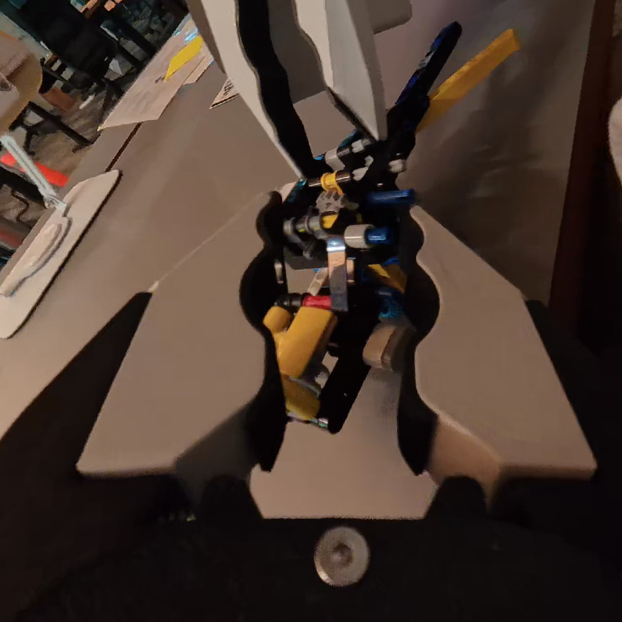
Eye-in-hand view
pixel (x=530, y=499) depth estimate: 2.5 in
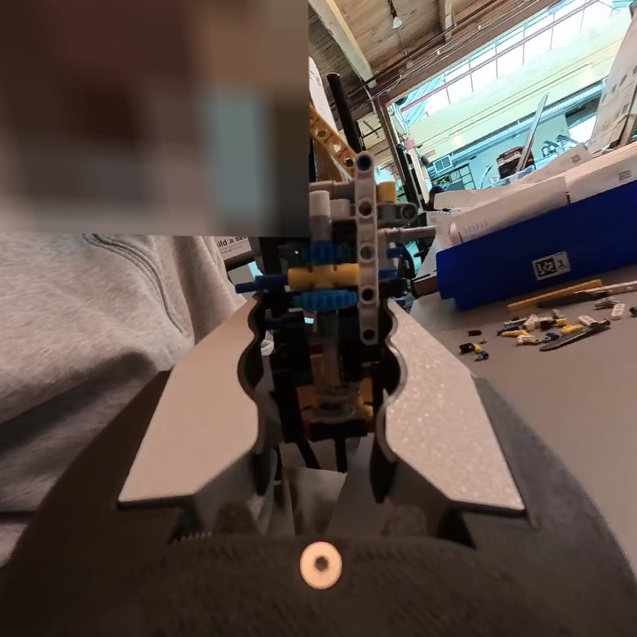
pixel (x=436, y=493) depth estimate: 2.5 in
